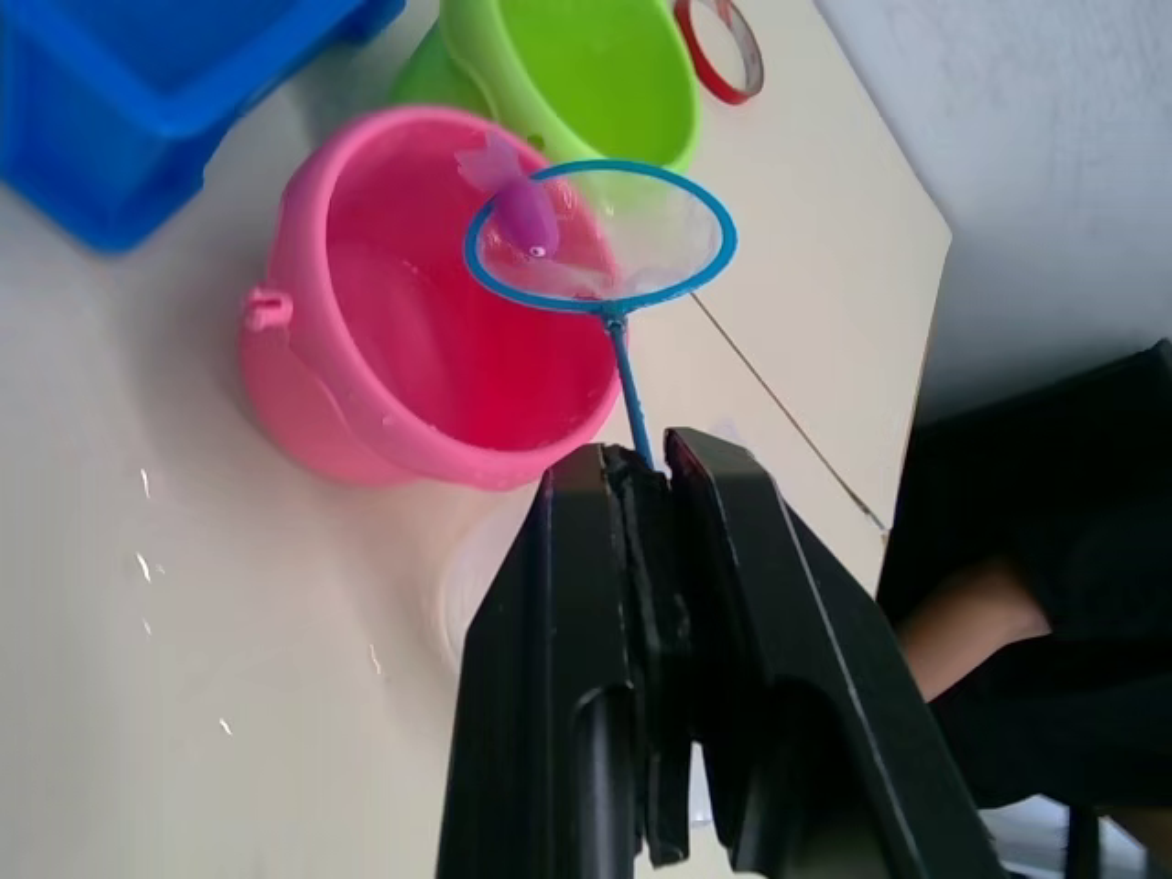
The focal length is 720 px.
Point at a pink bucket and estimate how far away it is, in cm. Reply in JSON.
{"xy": [473, 392], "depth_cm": 27.9}
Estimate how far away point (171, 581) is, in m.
0.218
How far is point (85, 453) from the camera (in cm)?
21.1
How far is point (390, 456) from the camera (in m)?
0.192
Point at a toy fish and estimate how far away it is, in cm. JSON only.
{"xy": [522, 209], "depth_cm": 19.9}
